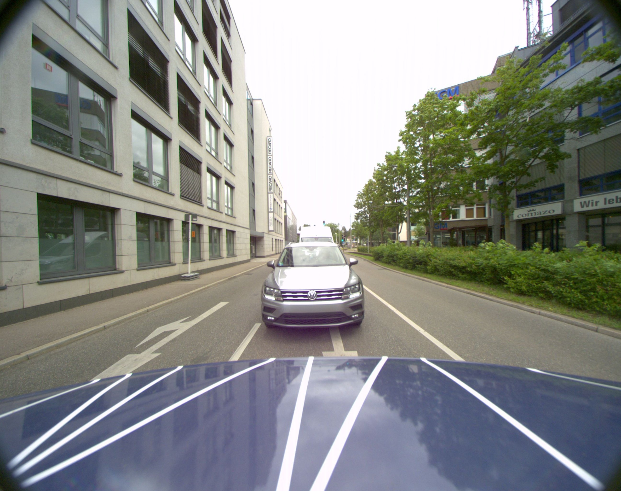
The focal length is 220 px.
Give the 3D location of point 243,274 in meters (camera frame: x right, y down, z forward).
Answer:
(-4.11, 1.61, 13.18)

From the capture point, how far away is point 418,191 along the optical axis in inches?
832

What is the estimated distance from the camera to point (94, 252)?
6.36 m

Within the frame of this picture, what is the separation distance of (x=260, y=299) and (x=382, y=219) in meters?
32.6

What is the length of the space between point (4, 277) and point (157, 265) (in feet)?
15.1

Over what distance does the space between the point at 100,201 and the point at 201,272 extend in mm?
6265

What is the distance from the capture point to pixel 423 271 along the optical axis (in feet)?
35.3

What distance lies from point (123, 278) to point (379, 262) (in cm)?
1649

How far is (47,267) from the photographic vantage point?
17.1 ft

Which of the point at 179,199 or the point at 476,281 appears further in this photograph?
the point at 179,199

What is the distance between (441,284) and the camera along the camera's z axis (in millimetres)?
8540

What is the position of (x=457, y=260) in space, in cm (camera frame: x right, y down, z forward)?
(575, 48, 857)

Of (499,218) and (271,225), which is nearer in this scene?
(499,218)

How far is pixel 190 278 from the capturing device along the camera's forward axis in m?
9.82

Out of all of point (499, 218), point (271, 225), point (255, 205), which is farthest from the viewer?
point (271, 225)

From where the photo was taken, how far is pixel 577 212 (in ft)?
40.7

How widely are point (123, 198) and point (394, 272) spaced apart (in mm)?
13119

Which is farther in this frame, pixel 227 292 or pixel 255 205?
pixel 255 205

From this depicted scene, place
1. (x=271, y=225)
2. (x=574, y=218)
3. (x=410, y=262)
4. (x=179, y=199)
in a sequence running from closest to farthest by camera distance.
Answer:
(x=179, y=199), (x=410, y=262), (x=574, y=218), (x=271, y=225)

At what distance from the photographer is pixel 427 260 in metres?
10.2

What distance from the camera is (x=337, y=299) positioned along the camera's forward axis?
11.0 ft

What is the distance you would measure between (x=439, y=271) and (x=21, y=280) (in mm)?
12790

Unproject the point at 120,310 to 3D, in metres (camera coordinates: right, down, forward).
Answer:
(-5.15, 1.69, 5.88)
